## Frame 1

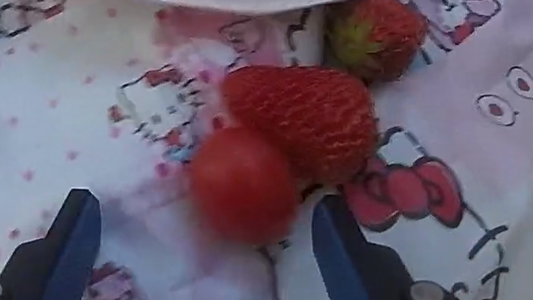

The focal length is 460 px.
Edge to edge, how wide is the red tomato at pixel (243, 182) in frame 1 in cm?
about 3.0 cm

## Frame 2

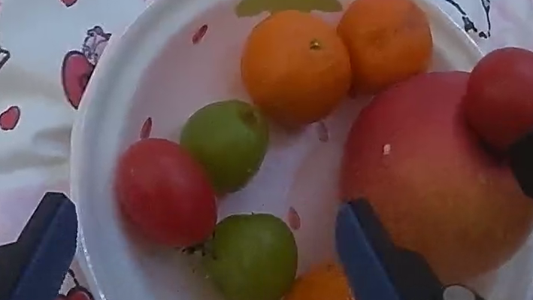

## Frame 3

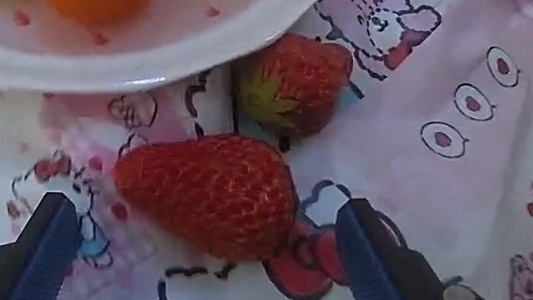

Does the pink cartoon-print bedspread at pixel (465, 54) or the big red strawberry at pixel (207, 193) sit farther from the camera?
the pink cartoon-print bedspread

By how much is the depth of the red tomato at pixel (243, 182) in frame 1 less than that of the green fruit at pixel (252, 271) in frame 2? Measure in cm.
2.0 cm

